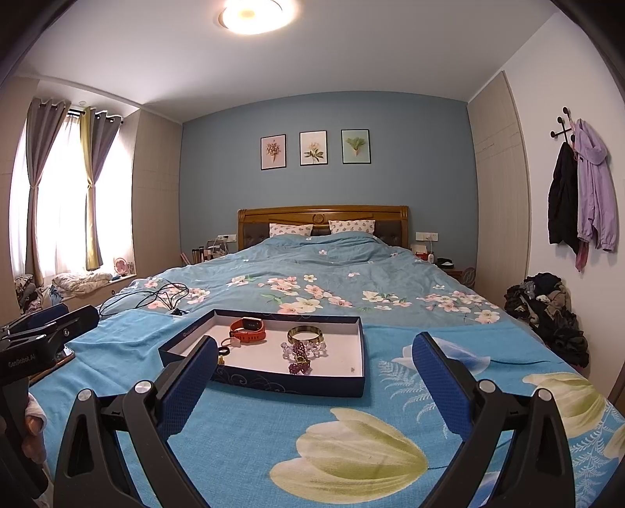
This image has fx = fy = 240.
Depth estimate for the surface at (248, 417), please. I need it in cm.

About 22.6 cm

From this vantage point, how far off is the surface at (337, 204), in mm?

About 2400 mm

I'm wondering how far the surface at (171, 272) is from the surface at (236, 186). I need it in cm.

About 161.1 cm

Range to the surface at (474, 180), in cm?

About 209.9 cm

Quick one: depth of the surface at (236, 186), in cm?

About 256.1 cm

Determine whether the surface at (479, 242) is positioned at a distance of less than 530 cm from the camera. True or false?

True

